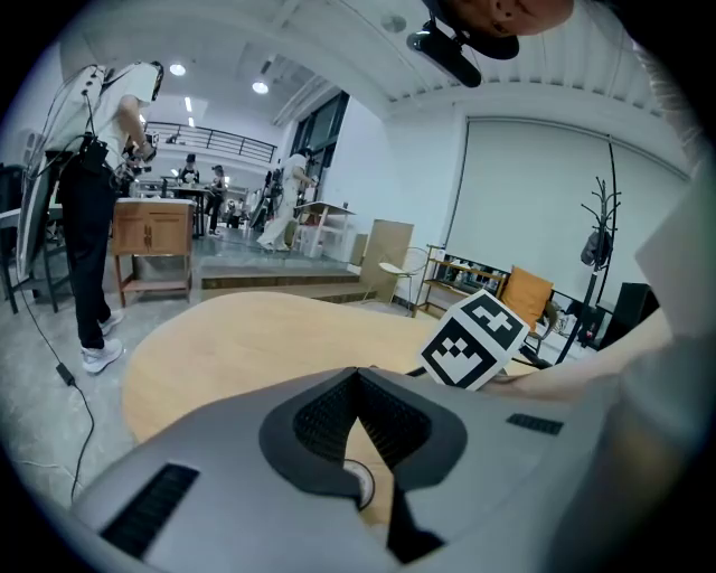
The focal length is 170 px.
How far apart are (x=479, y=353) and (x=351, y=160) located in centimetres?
334.4

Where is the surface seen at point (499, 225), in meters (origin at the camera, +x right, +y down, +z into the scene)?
(1.492, -0.652, 1.389)

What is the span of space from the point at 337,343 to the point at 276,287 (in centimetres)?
135.7

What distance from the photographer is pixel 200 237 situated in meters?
2.093

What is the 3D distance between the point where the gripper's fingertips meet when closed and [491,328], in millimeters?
104

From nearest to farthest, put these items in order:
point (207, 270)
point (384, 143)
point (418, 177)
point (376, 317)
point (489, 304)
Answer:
point (489, 304) < point (376, 317) < point (207, 270) < point (418, 177) < point (384, 143)

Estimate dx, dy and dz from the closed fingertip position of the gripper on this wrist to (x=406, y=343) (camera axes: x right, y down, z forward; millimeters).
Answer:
(121, 86, 297)

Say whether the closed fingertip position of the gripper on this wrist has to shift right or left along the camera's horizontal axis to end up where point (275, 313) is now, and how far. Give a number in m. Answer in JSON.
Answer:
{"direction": "left", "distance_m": 0.211}

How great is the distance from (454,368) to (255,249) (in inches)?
99.48

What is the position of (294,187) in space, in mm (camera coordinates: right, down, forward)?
(-810, -1340, 1984)

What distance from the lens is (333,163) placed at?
289.8 centimetres

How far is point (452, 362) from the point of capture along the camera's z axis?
127mm

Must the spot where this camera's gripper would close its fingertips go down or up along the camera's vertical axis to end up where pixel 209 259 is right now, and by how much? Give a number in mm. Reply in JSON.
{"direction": "up", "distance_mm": 333}

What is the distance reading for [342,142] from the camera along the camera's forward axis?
8.805 feet

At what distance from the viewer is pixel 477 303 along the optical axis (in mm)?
137

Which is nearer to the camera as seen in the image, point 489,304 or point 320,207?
point 489,304

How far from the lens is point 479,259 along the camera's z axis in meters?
1.568

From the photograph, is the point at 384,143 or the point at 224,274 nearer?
the point at 224,274

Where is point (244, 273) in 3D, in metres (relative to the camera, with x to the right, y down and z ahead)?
(-1.007, -0.131, 1.369)

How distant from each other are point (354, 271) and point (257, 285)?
4.553 feet

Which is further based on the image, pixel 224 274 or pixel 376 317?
pixel 224 274

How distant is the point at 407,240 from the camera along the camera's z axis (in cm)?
195.5

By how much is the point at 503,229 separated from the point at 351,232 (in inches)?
78.88

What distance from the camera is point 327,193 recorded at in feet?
10.023

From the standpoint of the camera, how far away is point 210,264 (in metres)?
1.322

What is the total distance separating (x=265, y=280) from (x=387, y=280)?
4.649ft

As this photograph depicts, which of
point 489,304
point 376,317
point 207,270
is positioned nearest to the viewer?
point 489,304
